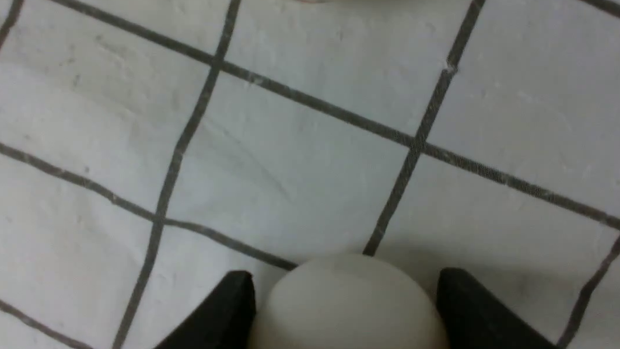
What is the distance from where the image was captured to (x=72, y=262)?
0.427 feet

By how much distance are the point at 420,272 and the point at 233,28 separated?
68mm

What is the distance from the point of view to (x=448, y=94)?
0.112 metres

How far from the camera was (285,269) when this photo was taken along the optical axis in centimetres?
12.2

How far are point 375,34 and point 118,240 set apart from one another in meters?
0.077

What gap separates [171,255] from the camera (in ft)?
0.415

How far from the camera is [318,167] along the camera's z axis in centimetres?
11.8

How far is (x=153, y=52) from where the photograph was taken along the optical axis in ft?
0.394

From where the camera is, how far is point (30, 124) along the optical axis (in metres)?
0.126

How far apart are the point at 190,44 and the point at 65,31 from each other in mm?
29

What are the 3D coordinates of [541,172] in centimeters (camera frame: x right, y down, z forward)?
(4.9, 0.0, 11.2)

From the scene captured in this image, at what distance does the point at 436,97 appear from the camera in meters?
0.112

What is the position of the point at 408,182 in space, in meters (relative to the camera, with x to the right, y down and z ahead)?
(0.022, 0.002, 0.116)

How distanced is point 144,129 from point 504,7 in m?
0.083

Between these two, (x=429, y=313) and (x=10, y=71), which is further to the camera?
(x=10, y=71)

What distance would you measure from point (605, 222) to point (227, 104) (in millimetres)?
86

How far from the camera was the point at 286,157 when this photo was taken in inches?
4.69

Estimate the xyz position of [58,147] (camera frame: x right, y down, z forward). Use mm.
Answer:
(-59, -6, 126)

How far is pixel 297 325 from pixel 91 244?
6.2cm

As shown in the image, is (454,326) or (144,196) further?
(144,196)
